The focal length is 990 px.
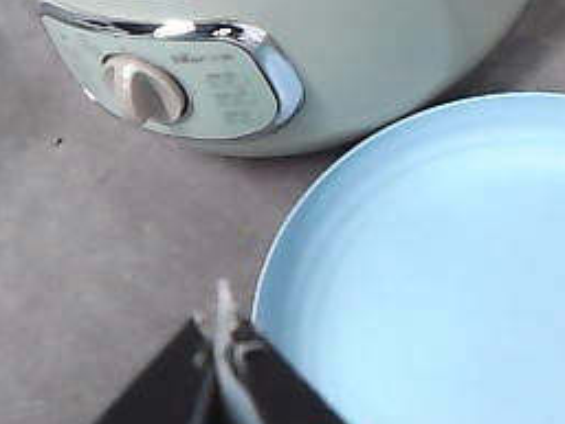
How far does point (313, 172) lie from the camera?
1.524 ft

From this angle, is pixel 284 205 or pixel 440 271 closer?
pixel 440 271

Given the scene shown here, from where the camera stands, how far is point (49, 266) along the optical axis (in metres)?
0.483

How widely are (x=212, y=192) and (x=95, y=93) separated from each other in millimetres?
77

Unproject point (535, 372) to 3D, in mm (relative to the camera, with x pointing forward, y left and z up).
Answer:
(384, -94, -60)

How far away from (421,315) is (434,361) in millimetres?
20

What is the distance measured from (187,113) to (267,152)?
0.048 m

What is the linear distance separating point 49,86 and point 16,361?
16.4 cm

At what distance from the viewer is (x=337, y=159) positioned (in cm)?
46.4

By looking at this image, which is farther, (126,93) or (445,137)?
(445,137)

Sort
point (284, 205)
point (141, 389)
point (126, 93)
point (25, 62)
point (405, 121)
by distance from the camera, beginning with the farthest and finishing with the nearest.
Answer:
point (25, 62), point (284, 205), point (405, 121), point (126, 93), point (141, 389)

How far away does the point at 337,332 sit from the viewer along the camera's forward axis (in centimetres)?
41.5

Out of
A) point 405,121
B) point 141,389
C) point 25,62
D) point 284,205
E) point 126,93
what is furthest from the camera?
point 25,62

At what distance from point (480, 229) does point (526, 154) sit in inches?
1.49

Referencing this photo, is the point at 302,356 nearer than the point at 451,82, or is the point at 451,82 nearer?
the point at 302,356

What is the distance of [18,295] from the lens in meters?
0.479

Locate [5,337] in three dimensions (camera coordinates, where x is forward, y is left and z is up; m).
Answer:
(0.469, 0.132, -0.060)

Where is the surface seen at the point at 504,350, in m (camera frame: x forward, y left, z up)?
(0.392, -0.085, -0.053)

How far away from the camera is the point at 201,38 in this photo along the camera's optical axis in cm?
37.5

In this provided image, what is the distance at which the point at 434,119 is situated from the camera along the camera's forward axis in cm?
42.9

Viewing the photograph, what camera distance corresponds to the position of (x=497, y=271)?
408mm

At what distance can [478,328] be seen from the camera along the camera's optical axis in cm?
39.9

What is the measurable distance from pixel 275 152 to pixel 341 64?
64mm
